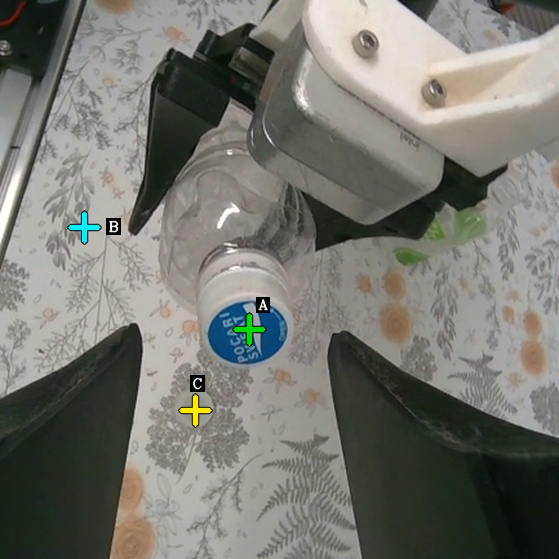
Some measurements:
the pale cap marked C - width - 35 mm
